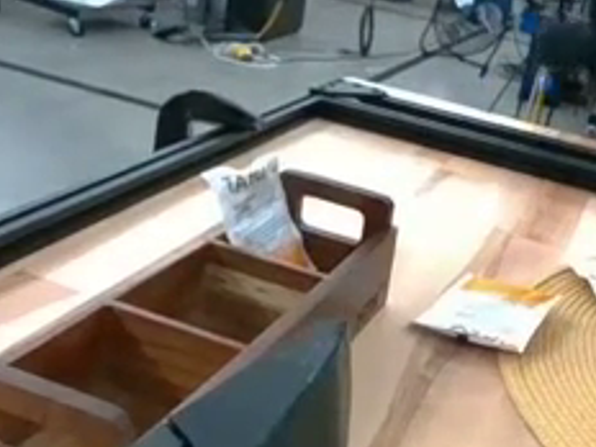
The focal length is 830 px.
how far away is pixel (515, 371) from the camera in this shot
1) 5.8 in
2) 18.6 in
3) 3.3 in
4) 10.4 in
2
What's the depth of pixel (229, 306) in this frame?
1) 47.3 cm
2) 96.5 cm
1
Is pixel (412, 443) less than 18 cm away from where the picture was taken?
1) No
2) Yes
1
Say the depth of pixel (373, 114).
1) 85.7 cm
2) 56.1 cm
1
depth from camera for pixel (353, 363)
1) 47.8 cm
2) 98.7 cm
1
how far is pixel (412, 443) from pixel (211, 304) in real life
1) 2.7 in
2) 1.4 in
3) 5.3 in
3
